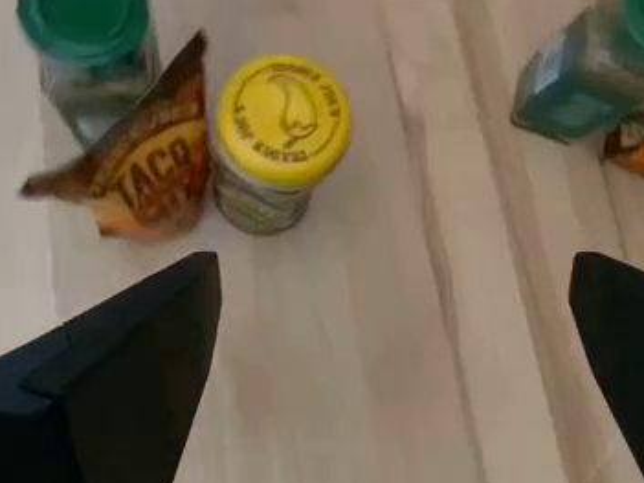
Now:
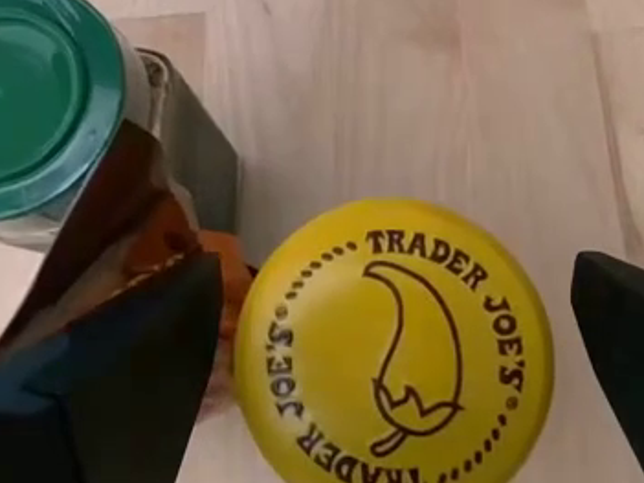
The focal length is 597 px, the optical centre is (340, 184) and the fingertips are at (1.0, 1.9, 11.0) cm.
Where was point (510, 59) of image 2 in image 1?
[330, 18]
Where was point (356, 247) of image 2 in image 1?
[265, 70]
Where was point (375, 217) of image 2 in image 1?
[272, 59]
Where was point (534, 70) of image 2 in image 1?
[345, 25]
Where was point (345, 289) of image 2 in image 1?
[263, 86]
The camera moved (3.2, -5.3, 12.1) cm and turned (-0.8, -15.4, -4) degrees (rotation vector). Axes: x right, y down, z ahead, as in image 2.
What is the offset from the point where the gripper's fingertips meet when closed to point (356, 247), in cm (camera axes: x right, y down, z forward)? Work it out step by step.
Same point in image 1: (265, 70)
Lens distortion: small
Without the rotation = (265, 70) rotated by (0.8, 15.4, 4) degrees = (435, 61)
Shift in y = 61 − 247 = -186 px
Pixels from centre = 61 − 184 = -123 px
Depth = (focal length × move down − pixels from centre × move ahead) / shift = (597 × (-5.3) − (-123) × 12.1) / (-186) = (-3164.1 − (-1488.3)) / (-186) = -1675.8 / (-186) = 9.0 cm
Right of the camera = (x − centre x) × depth / focal length = (356 − 340) × 9.0 / 597 = 0.2 cm
Down from the camera = (y − centre y) × depth / focal length = (247 − 184) × 9.0 / 597 = 0.9 cm
Offset = (right, down, depth) − fingertips = (0.2, 0.9, 9.0) − (1.0, 1.9, 11.0) = (-0.8, -1.0, -2.0) cm
Would the fingertips close on that exact spot? maybe
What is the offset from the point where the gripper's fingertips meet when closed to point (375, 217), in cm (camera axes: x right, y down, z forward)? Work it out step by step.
Same point in image 1: (272, 59)
Lens distortion: small
Without the rotation = (272, 59) rotated by (0.8, 15.4, 4) degrees = (443, 50)
Shift in y = 50 − 217 = -167 px
Pixels from centre = 50 − 184 = -134 px
Depth = (focal length × move down − pixels from centre × move ahead) / shift = (597 × (-5.3) − (-134) × 12.1) / (-167) = (-3164.1 − (-1621.4)) / (-167) = -1542.7 / (-167) = 9.2 cm
Right of the camera = (x − centre x) × depth / focal length = (375 − 340) × 9.2 / 597 = 0.5 cm
Down from the camera = (y − centre y) × depth / focal length = (217 − 184) × 9.2 / 597 = 0.5 cm
Offset = (right, down, depth) − fingertips = (0.5, 0.5, 9.2) − (1.0, 1.9, 11.0) = (-0.5, -1.4, -1.8) cm
Would the fingertips close on that exact spot? no
